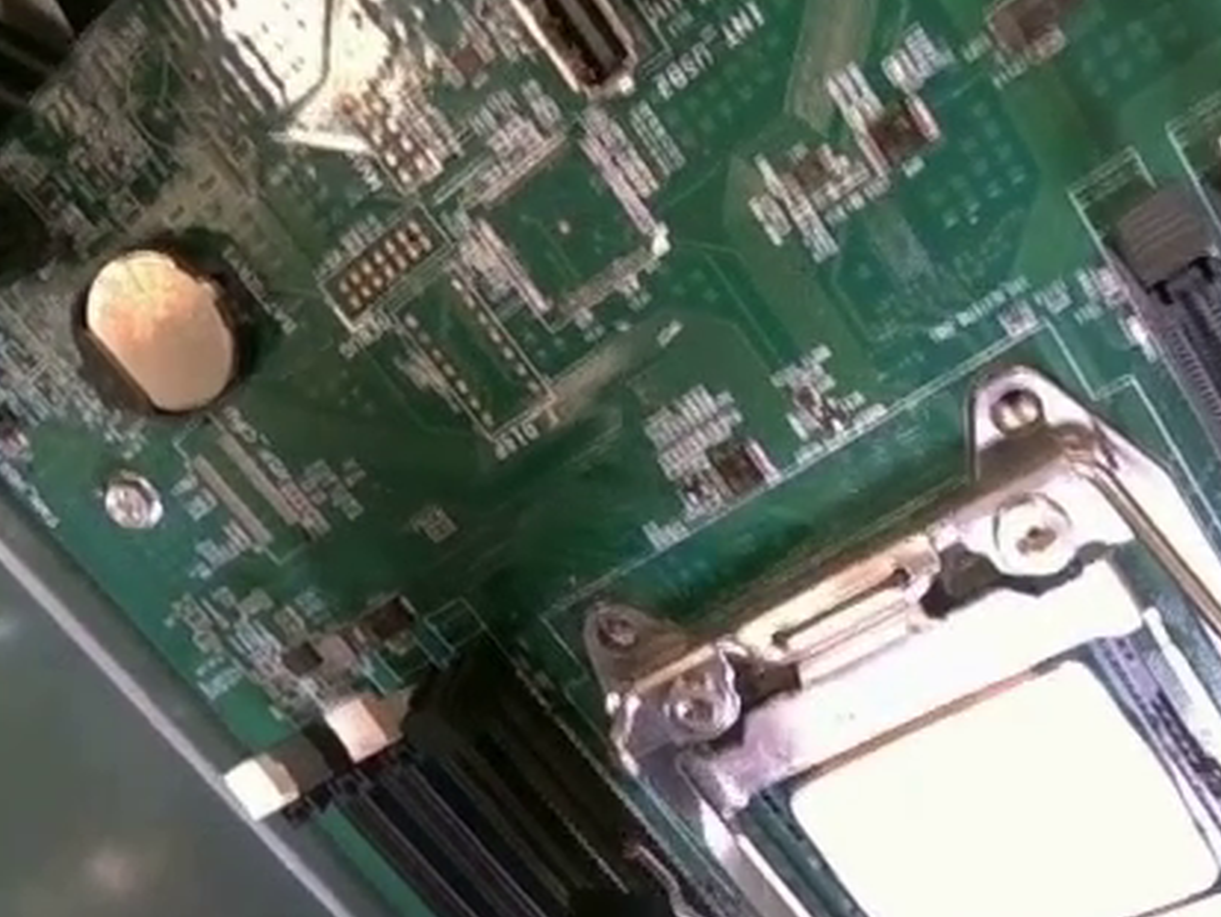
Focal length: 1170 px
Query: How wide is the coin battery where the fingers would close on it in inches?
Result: 0.8
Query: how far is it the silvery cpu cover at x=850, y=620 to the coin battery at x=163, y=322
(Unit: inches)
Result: 3.6
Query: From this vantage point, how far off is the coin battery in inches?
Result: 5.6
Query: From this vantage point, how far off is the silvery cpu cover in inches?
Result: 5.5
